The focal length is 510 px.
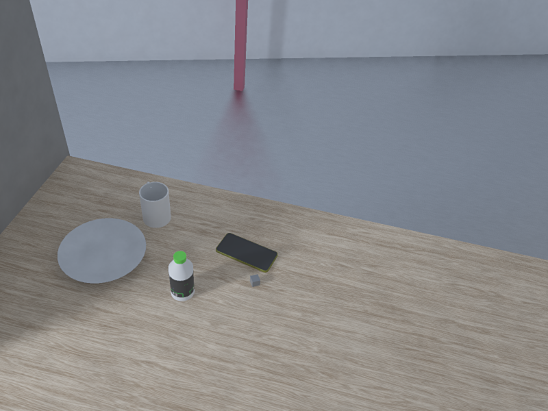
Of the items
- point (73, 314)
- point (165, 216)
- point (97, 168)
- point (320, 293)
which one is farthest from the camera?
point (97, 168)

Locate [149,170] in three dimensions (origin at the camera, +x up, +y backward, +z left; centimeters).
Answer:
(19.7, -285.3, 69.3)

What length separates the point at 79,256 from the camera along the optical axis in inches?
53.46

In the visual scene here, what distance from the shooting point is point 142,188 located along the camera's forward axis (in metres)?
1.419

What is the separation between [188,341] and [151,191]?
0.461 metres

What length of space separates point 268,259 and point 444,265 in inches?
19.55

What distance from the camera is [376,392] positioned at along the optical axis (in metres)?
1.154

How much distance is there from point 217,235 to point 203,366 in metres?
0.399

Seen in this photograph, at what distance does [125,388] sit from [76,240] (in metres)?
0.458

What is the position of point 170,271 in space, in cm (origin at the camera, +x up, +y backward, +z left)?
(-15.8, -122.5, 24.8)

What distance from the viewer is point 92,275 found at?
1.313m

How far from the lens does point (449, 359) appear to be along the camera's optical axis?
1.228 m

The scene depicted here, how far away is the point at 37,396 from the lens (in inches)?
42.92

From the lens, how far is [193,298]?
1296mm

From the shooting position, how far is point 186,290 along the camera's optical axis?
126.2cm

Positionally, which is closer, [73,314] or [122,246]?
[73,314]

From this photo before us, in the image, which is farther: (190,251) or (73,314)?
(190,251)
